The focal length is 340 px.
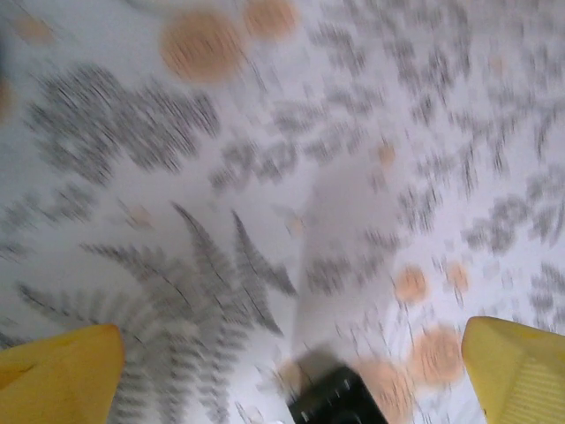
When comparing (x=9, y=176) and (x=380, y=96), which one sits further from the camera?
(x=380, y=96)

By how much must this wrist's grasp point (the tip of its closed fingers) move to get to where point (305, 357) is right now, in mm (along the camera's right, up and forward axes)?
(7, -33, 66)

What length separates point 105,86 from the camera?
0.165 m

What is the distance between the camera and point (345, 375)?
14.7 cm

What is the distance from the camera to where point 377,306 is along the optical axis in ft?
0.556

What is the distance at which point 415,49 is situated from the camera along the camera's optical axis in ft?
0.652

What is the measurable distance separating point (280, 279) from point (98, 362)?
91 millimetres

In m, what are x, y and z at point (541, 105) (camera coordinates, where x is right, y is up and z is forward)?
(0.156, 0.065, 0.207)

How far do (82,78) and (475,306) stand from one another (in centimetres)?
22.8

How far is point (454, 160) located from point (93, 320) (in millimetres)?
198

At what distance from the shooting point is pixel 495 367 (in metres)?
0.080

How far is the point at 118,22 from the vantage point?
171 millimetres

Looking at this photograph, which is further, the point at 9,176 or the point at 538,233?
the point at 538,233

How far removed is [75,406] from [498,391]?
0.319 feet

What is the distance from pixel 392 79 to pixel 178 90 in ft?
0.382

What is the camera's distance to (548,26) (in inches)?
8.61

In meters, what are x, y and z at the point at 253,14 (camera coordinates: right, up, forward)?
(-0.017, 0.107, 0.185)

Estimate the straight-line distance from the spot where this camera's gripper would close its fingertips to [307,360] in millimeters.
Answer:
75

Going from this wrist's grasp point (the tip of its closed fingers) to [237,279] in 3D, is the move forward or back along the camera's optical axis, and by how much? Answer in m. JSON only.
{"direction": "forward", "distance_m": 0.067}

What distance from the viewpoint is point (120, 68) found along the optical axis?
0.550 ft

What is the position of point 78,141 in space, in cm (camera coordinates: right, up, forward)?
(-9.7, 3.3, 15.9)

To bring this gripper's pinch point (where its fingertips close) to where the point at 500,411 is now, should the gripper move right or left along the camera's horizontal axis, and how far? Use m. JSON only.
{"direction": "right", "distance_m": 0.048}

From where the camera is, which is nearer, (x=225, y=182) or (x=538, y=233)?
(x=225, y=182)

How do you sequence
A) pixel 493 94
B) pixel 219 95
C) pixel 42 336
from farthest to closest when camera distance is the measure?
pixel 493 94, pixel 219 95, pixel 42 336

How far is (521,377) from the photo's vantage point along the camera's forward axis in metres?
0.072

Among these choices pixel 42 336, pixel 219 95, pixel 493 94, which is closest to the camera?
pixel 42 336

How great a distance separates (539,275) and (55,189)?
0.251 meters
